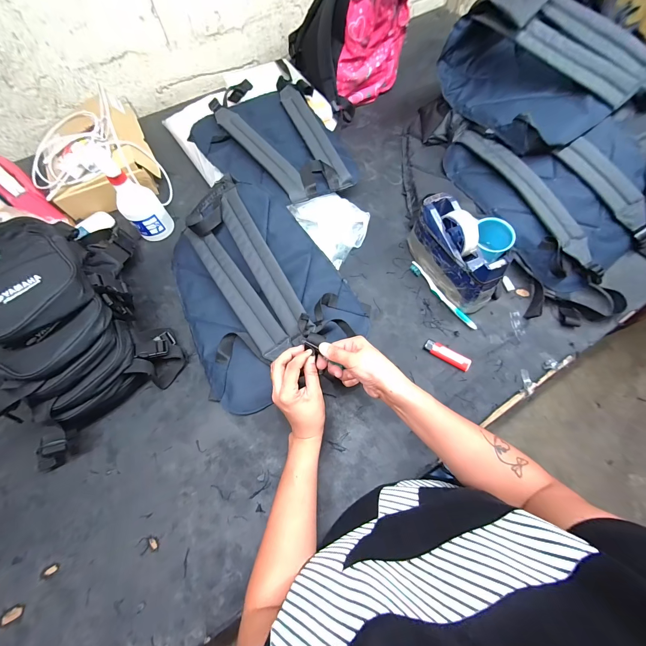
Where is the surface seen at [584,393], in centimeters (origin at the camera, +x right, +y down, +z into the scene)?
(117.6, 31.6, 122.5)

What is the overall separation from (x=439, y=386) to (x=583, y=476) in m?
1.192

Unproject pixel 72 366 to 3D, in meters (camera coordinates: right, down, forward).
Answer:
(-0.358, 0.062, 0.389)

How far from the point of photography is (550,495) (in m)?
0.277

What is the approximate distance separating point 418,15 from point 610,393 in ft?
5.879

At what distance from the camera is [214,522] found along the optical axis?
403 mm

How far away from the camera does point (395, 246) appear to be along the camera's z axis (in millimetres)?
607

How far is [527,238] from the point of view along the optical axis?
55.2 centimetres

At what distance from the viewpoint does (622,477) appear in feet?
3.597

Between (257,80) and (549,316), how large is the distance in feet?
3.192

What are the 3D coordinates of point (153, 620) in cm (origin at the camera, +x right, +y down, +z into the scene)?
(-22.3, 39.2, 35.9)

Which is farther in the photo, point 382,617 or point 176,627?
point 176,627

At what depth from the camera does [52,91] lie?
29.69 inches

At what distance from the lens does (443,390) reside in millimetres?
468

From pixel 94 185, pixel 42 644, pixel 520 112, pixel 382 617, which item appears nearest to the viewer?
pixel 382 617

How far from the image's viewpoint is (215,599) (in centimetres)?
36.6

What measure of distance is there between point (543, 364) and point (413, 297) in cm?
25.0

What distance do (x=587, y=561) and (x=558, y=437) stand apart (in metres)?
1.344

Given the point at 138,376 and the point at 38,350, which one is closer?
the point at 38,350

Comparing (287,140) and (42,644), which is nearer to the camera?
(42,644)

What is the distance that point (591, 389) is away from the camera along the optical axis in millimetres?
1232

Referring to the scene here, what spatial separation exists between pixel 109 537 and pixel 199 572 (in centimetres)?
15.0

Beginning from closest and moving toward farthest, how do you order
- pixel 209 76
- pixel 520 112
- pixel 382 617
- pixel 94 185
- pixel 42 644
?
pixel 382 617, pixel 42 644, pixel 520 112, pixel 94 185, pixel 209 76
